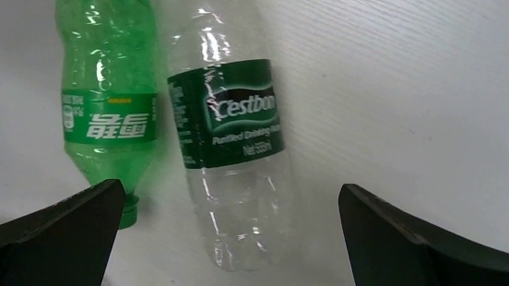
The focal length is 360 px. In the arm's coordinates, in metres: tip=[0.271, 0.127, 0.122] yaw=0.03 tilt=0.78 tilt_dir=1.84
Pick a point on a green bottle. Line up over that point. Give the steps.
Green bottle: at (106, 123)
Going straight down, the gripper lands at: (256, 169)
Offset right in the picture ≈ -0.091 m
Offset up in the picture ≈ 0.025 m
Picture right, in the arm's axes = (cos(yaw), sin(yaw)) = (cos(0.03), sin(0.03)) = (1.000, 0.030)
Picture up, in the arm's axes = (-sin(yaw), cos(yaw)) = (-0.030, 1.000)
Move = offset right × picture right + offset up × picture up = -0.091 × (1.000, 0.030) + 0.025 × (-0.030, 1.000) = (-0.092, 0.022) m
New position = tip + move = (0.271, 0.127) + (-0.092, 0.022) = (0.179, 0.149) m
Distance to move = √((-0.092)² + 0.022²) = 0.095 m
Lined up before the move (within 0.02 m)? 0.095 ≥ 0.02, so no
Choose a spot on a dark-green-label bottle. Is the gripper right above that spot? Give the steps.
Dark-green-label bottle: at (228, 138)
Going straight down, the gripper lands at: (256, 169)
Offset right in the picture ≈ -0.013 m
Offset up in the picture ≈ 0.017 m
Picture right, in the arm's axes = (cos(yaw), sin(yaw)) = (cos(0.03), sin(0.03)) = (1.000, 0.030)
Picture up, in the arm's axes = (-sin(yaw), cos(yaw)) = (-0.030, 1.000)
Move = offset right × picture right + offset up × picture up = -0.013 × (1.000, 0.030) + 0.017 × (-0.030, 1.000) = (-0.014, 0.017) m
New position = tip + move = (0.271, 0.127) + (-0.014, 0.017) = (0.257, 0.144) m
Distance to move = √((-0.014)² + 0.017²) = 0.022 m
Lined up (within 0.02 m)? 0.022 ≥ 0.02, so no
